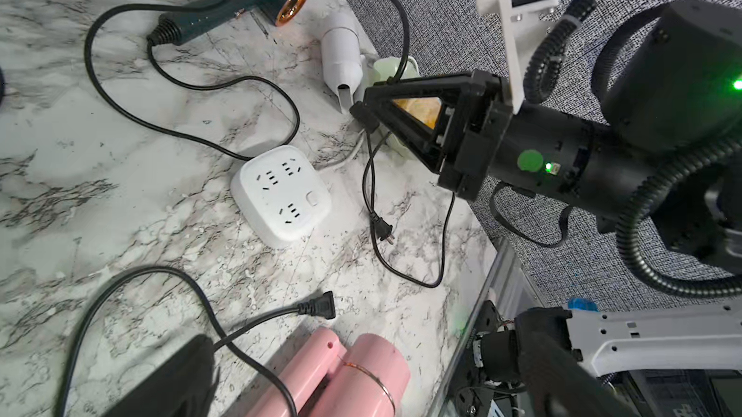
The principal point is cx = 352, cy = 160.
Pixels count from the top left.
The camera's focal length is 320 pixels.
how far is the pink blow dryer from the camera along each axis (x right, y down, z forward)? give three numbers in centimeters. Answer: [0.4, 17.6, 29.5]
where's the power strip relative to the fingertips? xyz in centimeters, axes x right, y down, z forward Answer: [-9.1, -2.7, 25.1]
